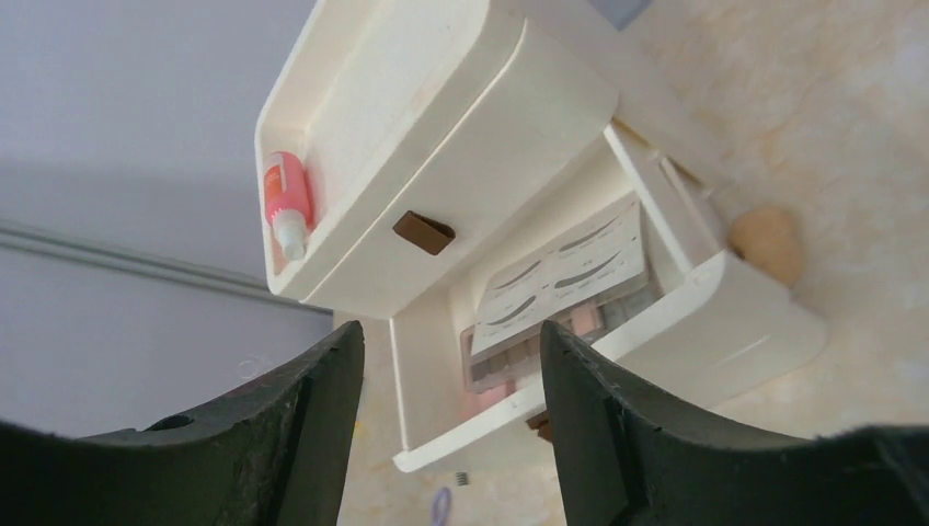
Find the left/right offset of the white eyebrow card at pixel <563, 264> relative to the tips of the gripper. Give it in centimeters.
I'd say 7.4 cm to the right.
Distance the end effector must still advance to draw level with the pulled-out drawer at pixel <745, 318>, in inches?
About 1.8 in, forward only.
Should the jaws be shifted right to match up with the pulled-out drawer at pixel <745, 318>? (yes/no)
Yes
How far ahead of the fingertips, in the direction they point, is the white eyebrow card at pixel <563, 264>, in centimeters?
13.5 cm.
